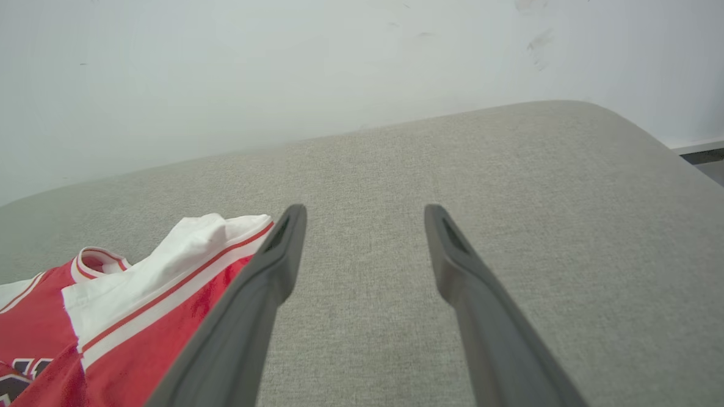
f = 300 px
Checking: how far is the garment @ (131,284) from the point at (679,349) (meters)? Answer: 0.362 meters.
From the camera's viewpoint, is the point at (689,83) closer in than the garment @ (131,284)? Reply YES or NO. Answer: NO.
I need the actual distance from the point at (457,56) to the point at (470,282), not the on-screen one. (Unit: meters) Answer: 0.573 meters.
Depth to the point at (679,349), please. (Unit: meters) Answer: 0.163 meters.
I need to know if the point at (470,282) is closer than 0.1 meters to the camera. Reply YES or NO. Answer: YES.
